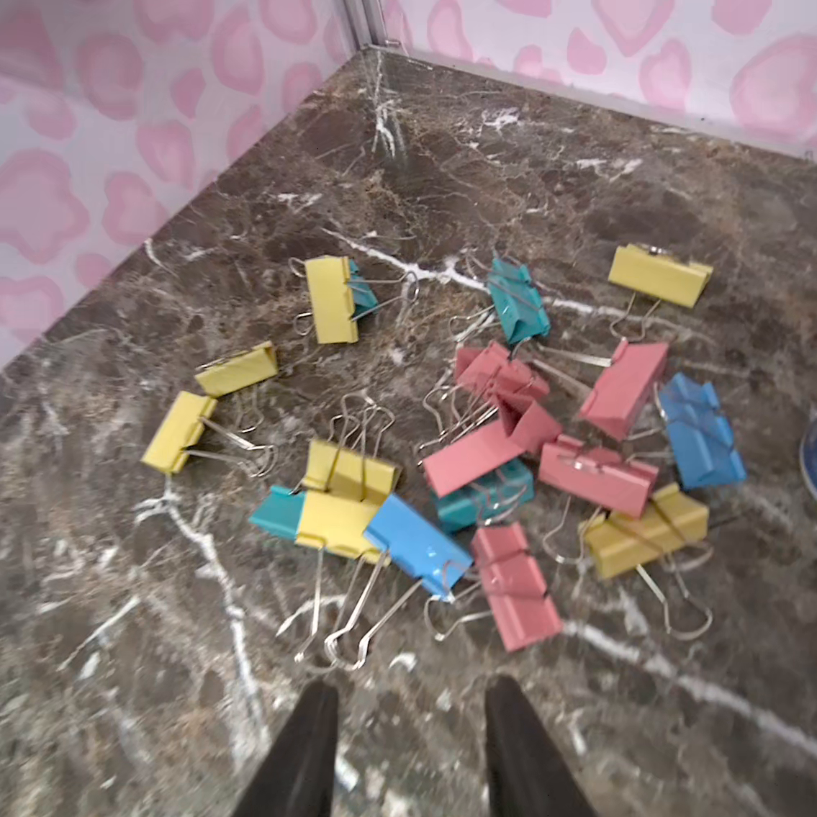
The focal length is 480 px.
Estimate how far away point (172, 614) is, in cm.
27.6
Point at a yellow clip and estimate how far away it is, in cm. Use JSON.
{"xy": [646, 271], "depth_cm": 28.4}
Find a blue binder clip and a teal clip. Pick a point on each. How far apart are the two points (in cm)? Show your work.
Blue binder clip: at (689, 406), depth ≈ 23.8 cm
Teal clip: at (502, 490), depth ≈ 24.3 cm
Offset in the image plane ≈ 9.9 cm
Depth offset = 24.3 - 23.8 = 0.5 cm
Straight-line distance = sqrt(offset in the image plane^2 + depth offset^2) = sqrt(9.9^2 + 0.5^2) = 9.9 cm
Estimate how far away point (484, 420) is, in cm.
27.7
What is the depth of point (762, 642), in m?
0.205
